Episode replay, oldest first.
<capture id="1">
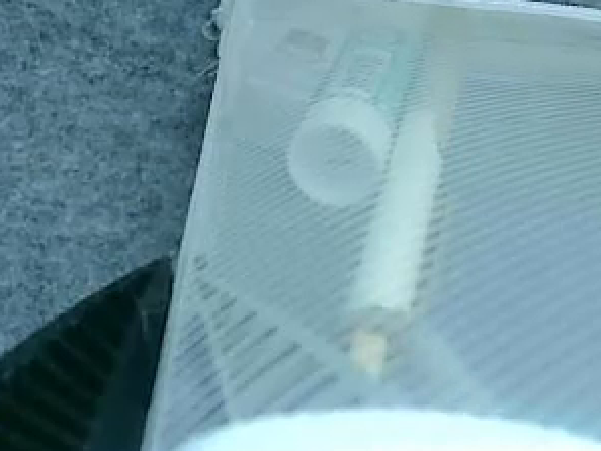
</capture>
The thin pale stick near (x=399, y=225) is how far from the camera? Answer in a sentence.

In camera coordinates, the thin pale stick near (x=399, y=225) has a depth of 9.6 in.

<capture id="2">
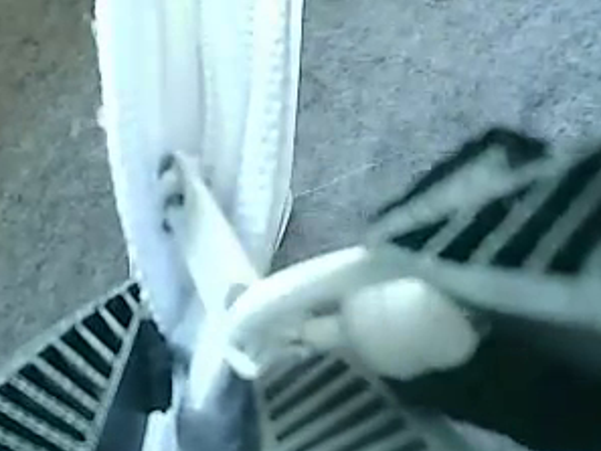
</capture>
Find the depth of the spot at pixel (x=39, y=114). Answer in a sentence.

Looking through the camera, the spot at pixel (x=39, y=114) is about 15.8 in away.

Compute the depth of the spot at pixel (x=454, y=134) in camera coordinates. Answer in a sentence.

Judging by eye, the spot at pixel (x=454, y=134) is 12.2 in from the camera.

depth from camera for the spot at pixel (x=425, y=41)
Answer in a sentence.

In camera coordinates, the spot at pixel (x=425, y=41) has a depth of 13.5 in.

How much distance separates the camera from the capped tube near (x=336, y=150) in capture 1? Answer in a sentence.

From the lens, the capped tube near (x=336, y=150) in capture 1 is about 9.5 in away.

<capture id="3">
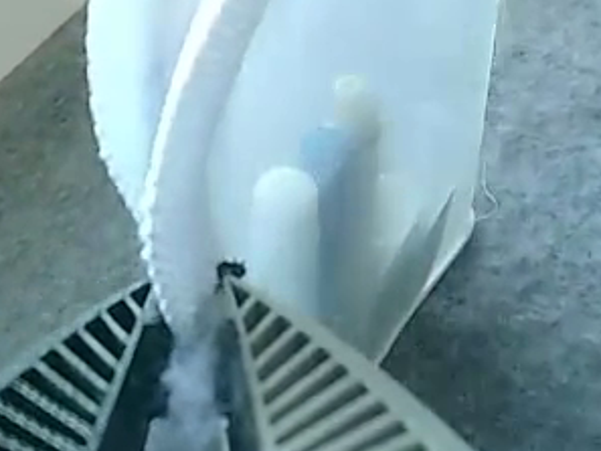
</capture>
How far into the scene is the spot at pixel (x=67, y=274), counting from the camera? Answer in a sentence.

Judging by eye, the spot at pixel (x=67, y=274) is 14.4 in from the camera.

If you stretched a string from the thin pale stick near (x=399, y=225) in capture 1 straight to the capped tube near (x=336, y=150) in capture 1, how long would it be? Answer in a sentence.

The thin pale stick near (x=399, y=225) in capture 1 and the capped tube near (x=336, y=150) in capture 1 are 1.0 in apart.

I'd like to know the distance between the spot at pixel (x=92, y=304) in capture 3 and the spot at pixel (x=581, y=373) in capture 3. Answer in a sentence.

The actual distance between the spot at pixel (x=92, y=304) in capture 3 and the spot at pixel (x=581, y=373) in capture 3 is close to 7.0 in.

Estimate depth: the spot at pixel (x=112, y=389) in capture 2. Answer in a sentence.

Along the camera's viewing axis, the spot at pixel (x=112, y=389) in capture 2 is 4.1 in out.

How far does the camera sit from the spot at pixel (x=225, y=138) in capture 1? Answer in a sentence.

Relative to the camera, the spot at pixel (x=225, y=138) in capture 1 sits at a depth of 9.4 in.

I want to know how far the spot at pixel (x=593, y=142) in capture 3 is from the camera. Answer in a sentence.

The camera sees the spot at pixel (x=593, y=142) in capture 3 at a depth of 12.3 in.

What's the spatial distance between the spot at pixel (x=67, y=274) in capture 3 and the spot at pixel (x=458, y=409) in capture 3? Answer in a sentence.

A straight line from the spot at pixel (x=67, y=274) in capture 3 to the spot at pixel (x=458, y=409) in capture 3 would be 6.7 in long.

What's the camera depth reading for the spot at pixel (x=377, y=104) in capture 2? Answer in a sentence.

The range from the camera to the spot at pixel (x=377, y=104) in capture 2 is 13.1 in.

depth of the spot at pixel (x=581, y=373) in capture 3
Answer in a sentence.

The spot at pixel (x=581, y=373) in capture 3 has a depth from the camera of 10.4 in.

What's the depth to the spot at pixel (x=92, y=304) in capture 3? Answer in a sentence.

The z-distance from the camera to the spot at pixel (x=92, y=304) in capture 3 is 13.7 in.

